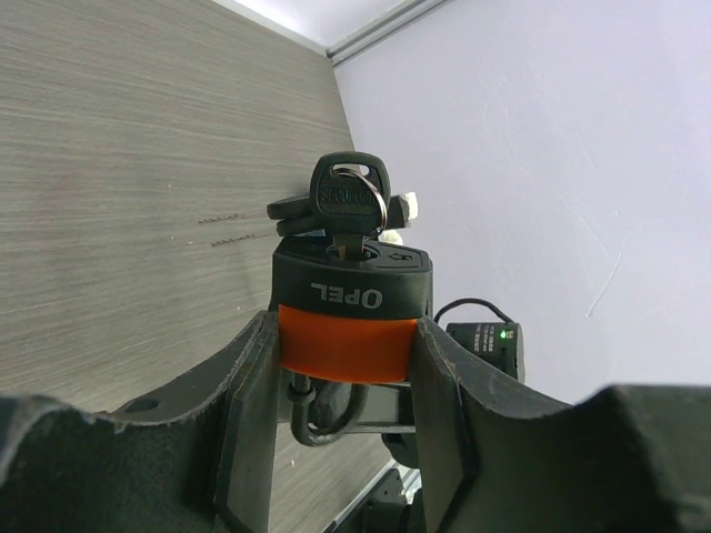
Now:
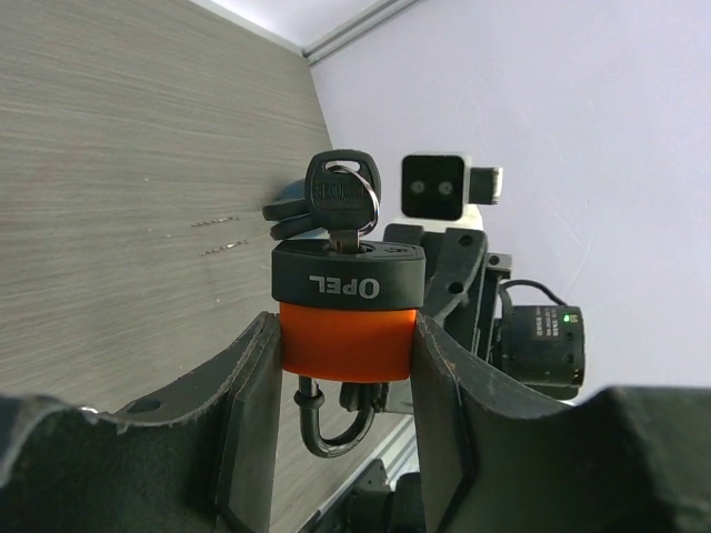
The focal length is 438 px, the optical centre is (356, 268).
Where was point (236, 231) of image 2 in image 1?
[257, 237]
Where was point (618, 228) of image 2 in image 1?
[649, 240]
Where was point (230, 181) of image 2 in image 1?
[252, 186]
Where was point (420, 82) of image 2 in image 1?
[446, 85]
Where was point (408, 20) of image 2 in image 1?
[435, 21]
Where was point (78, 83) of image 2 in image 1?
[104, 89]
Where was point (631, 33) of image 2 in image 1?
[671, 37]
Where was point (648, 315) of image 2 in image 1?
[679, 331]
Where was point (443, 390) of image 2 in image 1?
on the gripper
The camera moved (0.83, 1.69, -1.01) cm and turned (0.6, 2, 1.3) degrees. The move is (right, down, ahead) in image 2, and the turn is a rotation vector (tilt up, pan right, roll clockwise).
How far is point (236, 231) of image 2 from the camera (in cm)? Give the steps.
Match in image 1: (257, 237)
Lens distortion: small
Corrected for the turn = (257, 237) rotated by (-0.6, -2, -1.3) degrees = (240, 244)
Disparity in y = 244 - 231 = 13 px
Pixels from centre = 244 - 268 = -24 px
Depth = (focal length * move down - pixels from centre * move ahead) / disparity = (438 * 1.69 - (-24) * (-1.01)) / 13 = (740.22 - 24.24) / 13 = 715.98 / 13 = 55.1 cm
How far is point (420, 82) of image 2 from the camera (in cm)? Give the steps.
Match in image 1: (446, 85)
Lens distortion: small
Corrected for the turn = (446, 85) rotated by (-0.6, -2, -1.3) degrees = (426, 90)
Disparity in y = 90 - 82 = 8 px, too small to triangulate
Depth ≈ 78.8 cm
